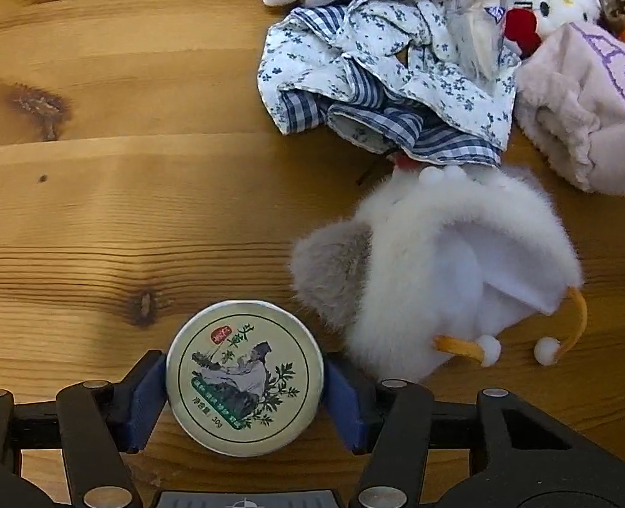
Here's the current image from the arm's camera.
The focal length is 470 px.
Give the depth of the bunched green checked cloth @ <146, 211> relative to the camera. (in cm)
Bunched green checked cloth not visible.
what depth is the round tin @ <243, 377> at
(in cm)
12.7
